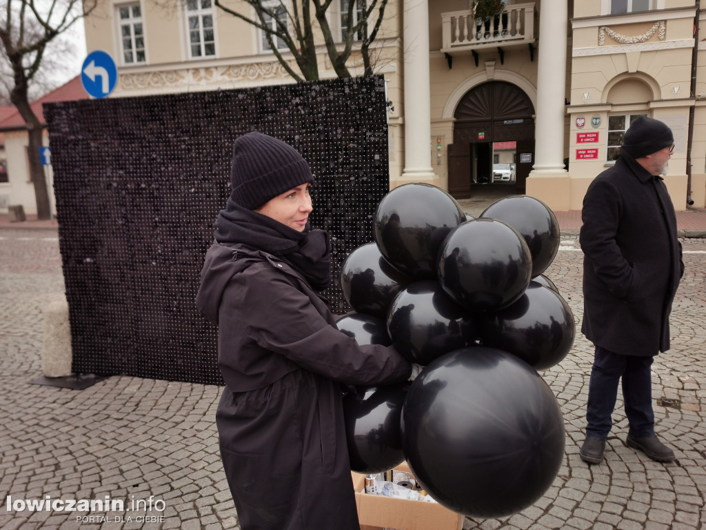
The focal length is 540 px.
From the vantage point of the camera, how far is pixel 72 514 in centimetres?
313

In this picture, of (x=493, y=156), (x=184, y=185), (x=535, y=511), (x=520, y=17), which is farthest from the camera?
(x=493, y=156)

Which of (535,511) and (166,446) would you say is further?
(166,446)

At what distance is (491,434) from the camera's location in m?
1.53

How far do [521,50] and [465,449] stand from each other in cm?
2016

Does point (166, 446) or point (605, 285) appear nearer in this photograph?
point (605, 285)

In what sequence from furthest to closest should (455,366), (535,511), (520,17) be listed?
(520,17) > (535,511) > (455,366)

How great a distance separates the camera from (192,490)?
130 inches

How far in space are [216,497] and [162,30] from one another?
69.9 feet

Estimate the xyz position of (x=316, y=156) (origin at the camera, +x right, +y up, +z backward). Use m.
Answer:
(-0.28, 0.84, -4.18)

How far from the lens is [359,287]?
2307 mm

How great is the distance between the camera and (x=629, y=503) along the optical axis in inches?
115

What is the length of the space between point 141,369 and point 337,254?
2.29 metres

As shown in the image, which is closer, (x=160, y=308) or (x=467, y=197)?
(x=160, y=308)

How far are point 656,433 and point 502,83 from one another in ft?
59.5

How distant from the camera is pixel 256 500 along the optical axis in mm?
1784

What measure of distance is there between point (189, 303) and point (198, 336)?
300 millimetres

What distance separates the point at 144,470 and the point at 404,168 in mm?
16313

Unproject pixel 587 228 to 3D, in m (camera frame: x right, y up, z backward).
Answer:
(1.37, 0.21, -3.14)

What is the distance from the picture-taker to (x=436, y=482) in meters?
1.63

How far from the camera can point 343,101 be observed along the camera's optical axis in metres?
4.03

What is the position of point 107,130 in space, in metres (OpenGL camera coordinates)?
(-2.17, 1.18, -4.75)

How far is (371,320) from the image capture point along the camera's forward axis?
87.5 inches
